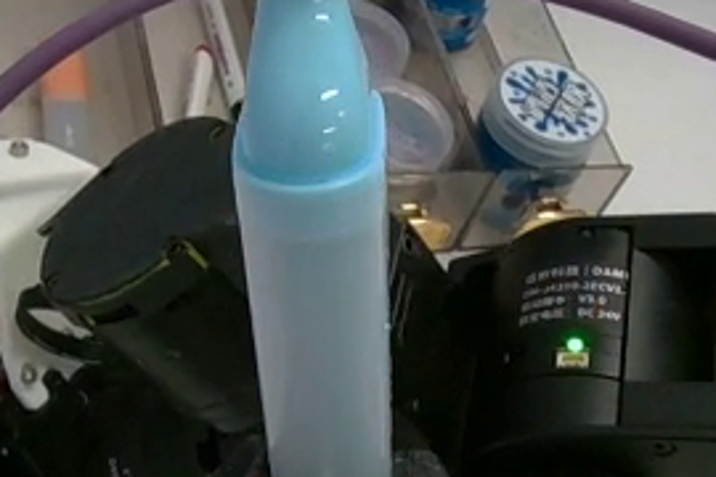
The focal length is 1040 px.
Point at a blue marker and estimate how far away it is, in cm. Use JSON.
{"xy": [311, 125], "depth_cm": 8.9}
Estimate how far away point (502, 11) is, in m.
0.65
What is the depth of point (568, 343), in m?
0.24
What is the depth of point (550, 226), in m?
0.26
